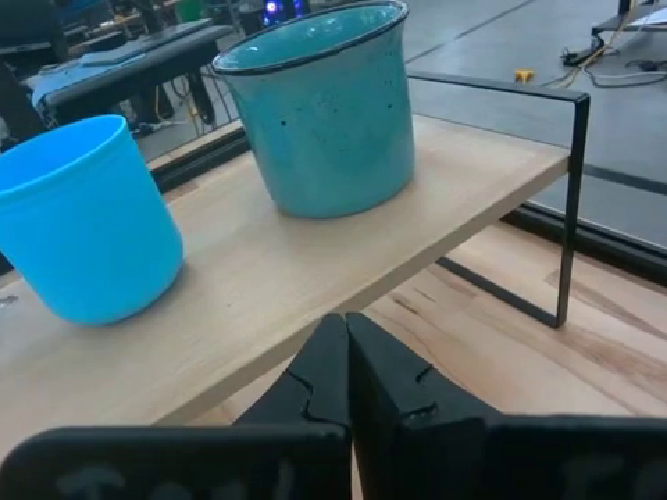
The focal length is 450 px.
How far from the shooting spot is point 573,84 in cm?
256.4

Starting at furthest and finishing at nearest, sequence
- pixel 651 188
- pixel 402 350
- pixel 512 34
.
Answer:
1. pixel 512 34
2. pixel 651 188
3. pixel 402 350

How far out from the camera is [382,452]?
73 millimetres

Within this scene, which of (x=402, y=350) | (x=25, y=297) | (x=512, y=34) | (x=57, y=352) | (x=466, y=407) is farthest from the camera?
(x=512, y=34)

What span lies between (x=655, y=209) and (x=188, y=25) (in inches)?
66.08

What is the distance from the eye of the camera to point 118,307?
230 millimetres

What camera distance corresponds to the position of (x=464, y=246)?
44.8cm

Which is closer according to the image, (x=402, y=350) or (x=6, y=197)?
(x=402, y=350)

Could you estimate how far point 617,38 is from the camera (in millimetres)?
2850

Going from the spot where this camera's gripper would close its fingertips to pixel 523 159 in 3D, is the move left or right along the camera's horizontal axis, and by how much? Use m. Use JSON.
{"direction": "right", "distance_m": 0.110}

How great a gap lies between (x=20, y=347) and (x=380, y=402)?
0.254 meters

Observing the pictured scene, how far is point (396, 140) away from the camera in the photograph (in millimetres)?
258

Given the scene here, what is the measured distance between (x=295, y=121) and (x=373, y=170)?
5.4 cm

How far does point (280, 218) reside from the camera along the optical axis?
28.8 centimetres

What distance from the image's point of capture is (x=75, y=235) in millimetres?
201

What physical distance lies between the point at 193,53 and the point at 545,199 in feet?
3.044

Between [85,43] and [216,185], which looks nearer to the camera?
[216,185]

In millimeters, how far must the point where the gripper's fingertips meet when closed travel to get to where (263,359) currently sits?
100

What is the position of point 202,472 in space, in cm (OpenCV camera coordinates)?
(-1.1, 1.8, 3.5)

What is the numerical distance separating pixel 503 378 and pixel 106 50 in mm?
1342

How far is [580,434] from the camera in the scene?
0.121 ft

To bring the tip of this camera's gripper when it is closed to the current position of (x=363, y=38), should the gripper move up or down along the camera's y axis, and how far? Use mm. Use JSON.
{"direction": "up", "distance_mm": 118}

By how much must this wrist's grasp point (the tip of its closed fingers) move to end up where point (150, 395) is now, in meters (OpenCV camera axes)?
(-0.082, 0.045, 0.084)

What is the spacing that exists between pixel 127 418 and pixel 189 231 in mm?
146

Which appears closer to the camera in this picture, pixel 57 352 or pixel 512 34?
pixel 57 352

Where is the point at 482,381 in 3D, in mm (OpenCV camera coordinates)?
(104, 92, 325)

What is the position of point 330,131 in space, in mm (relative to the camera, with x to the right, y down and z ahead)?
(-2, -62, 235)
